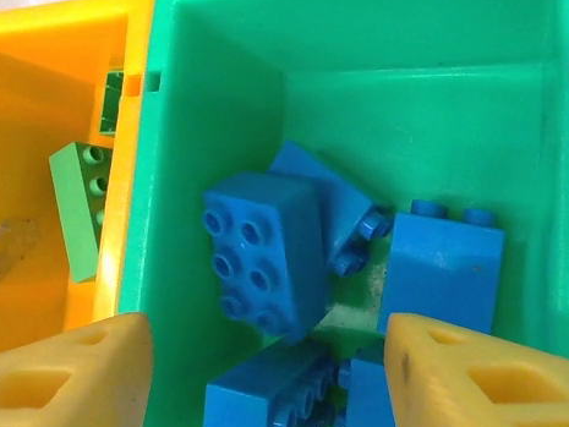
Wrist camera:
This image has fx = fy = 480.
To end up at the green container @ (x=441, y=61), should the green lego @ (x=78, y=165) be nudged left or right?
Right.
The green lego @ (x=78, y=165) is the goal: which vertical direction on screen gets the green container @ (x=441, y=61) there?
Down.
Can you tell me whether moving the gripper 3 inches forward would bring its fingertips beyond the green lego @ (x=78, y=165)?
No.
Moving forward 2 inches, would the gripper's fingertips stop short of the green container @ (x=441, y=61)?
Yes.
